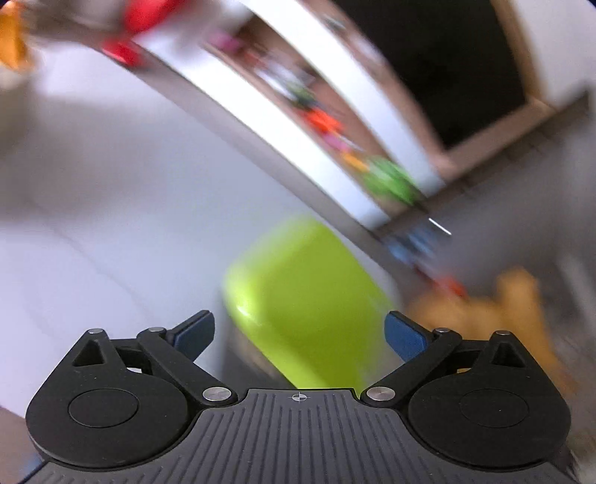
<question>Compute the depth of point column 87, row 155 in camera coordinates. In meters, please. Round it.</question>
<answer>0.30m.</answer>
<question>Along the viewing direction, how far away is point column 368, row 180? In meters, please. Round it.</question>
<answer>2.29m.</answer>
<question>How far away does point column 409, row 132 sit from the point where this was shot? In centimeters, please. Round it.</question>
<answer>184cm.</answer>
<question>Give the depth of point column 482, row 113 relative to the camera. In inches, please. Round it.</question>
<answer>68in.</answer>
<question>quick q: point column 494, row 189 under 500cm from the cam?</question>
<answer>Yes.</answer>
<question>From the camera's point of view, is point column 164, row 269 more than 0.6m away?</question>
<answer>No.</answer>
